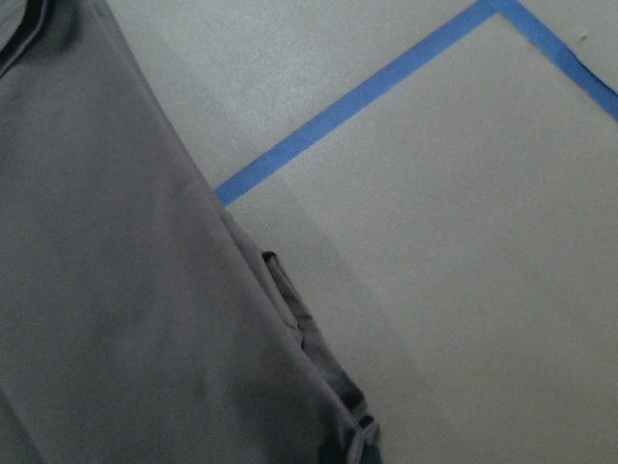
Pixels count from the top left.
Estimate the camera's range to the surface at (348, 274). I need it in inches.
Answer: 7.1 inches or so.
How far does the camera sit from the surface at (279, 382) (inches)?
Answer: The camera is 6.7 inches from the surface at (279, 382).
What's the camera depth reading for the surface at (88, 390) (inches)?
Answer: That's 7.3 inches.
